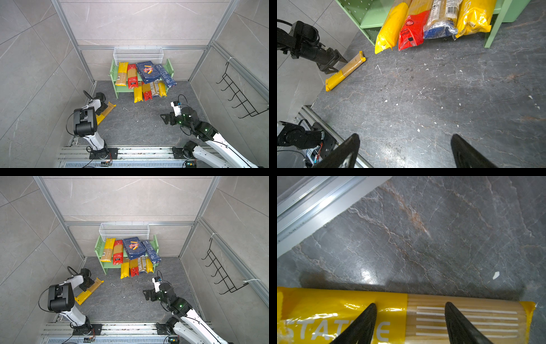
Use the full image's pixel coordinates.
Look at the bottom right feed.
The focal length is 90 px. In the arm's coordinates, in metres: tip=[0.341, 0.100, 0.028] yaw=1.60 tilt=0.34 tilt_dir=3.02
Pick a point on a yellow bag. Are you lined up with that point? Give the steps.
Yellow bag: pixel (320, 302)
Spot straight below the gripper: (410, 308)
Error right in the picture ≈ -0.088 m
Error up in the picture ≈ 0.009 m
Picture right, in the arm's axes = (cos(yaw), sin(yaw)) = (cos(1.60), sin(1.60)) = (-0.029, 1.000)
Picture up, in the arm's axes = (-sin(yaw), cos(yaw)) = (-1.000, -0.029)
Move = error right · picture right + error up · picture up = -0.088 · (-0.029, 1.000) + 0.009 · (-1.000, -0.029) = (-0.006, -0.088) m
Goal = tip + move = (0.341, 0.100) + (-0.006, -0.088) = (0.335, 0.012) m
Length of the move = √((-0.006)² + (-0.088)²) = 0.088 m
Lined up (within 0.02 m)? 0.088 ≥ 0.02, so no
